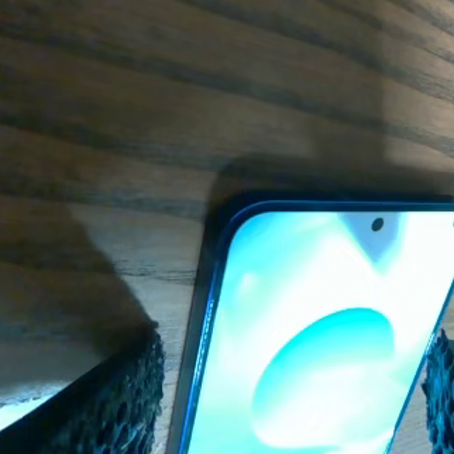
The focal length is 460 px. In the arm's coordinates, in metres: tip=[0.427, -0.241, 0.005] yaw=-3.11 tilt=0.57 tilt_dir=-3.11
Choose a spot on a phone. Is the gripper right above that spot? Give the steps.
Phone: at (334, 277)
Spot straight below the gripper: (271, 338)
Error right in the picture ~ 0.016 m
Error up in the picture ~ 0.011 m
Picture right, in the arm's axes = (cos(yaw), sin(yaw)) = (cos(-3.11), sin(-3.11)) = (-1.000, -0.032)
Picture up, in the arm's axes = (-sin(yaw), cos(yaw)) = (0.032, -1.000)
Move = error right * picture right + error up * picture up = 0.016 * (-1.000, -0.032) + 0.011 * (0.032, -1.000) = (-0.016, -0.012) m
Goal = tip + move = (0.427, -0.241) + (-0.016, -0.012) = (0.411, -0.253) m
Distance to move = sqrt((-0.016)**2 + (-0.012)**2) = 0.02000 m
Lined up (within 0.02 m)? 0.02000 >= 0.02, so no
